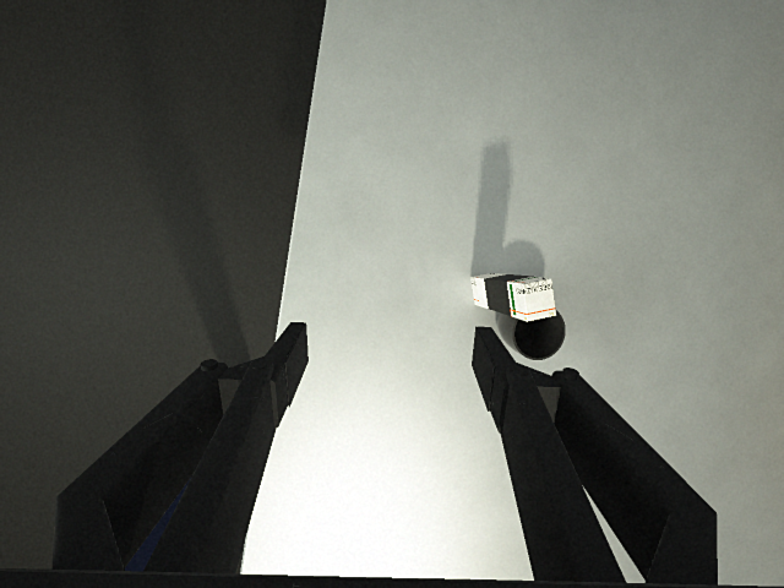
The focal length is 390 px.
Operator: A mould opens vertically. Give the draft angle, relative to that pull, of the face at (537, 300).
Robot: About 90 degrees
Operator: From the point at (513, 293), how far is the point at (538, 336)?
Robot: About 4.3 in
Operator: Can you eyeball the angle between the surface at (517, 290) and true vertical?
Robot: About 1 degree
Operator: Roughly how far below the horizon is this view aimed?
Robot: About 80 degrees
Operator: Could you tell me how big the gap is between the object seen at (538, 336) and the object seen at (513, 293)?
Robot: About 0.2 in
